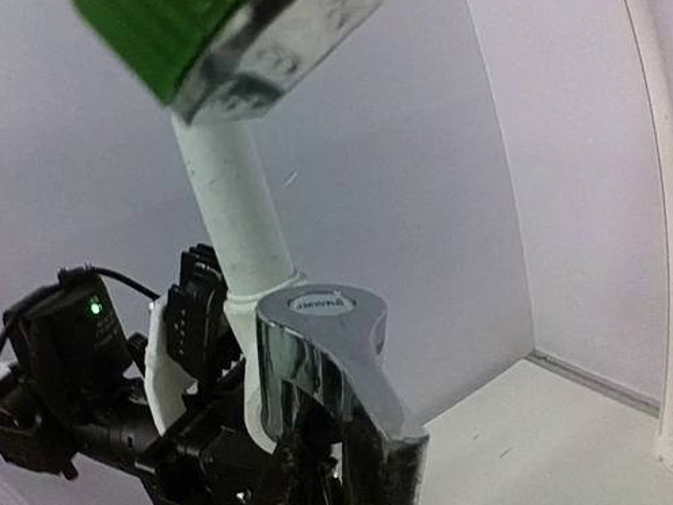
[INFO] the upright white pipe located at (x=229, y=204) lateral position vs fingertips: left 32 millimeters
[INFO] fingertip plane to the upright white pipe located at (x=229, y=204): 71 millimeters
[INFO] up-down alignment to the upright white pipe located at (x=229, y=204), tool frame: up 24 millimeters
